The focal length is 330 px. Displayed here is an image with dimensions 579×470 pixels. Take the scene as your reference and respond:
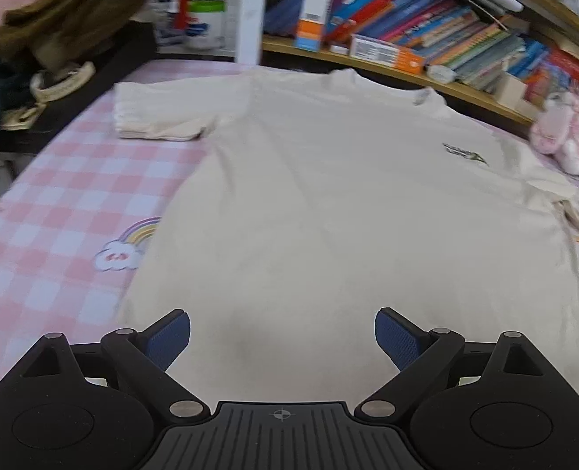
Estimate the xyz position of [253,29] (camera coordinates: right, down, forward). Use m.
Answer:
(-0.061, -0.355, 0.485)

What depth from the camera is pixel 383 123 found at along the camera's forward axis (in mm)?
434

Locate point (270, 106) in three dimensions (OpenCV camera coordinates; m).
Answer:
(-0.025, -0.170, 0.412)

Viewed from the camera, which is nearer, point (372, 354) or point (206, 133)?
point (372, 354)

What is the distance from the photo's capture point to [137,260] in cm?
22.4

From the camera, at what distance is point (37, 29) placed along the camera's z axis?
0.270 meters

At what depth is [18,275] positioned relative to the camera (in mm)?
190

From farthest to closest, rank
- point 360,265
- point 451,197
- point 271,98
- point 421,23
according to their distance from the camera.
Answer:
point 421,23 → point 271,98 → point 451,197 → point 360,265

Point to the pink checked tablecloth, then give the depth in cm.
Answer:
(41, 217), 23.3 cm

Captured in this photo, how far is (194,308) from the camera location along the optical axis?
204mm

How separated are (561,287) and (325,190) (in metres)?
0.292

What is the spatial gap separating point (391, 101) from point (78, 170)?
18.43 inches

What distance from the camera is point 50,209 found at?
24.1 centimetres

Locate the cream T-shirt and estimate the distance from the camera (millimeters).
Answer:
[349, 204], 298 millimeters

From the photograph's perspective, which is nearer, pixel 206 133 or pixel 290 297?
pixel 290 297

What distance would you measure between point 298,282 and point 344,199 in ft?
0.346

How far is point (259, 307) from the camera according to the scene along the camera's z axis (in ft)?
0.700

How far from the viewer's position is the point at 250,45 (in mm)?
507

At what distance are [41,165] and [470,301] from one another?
444 millimetres
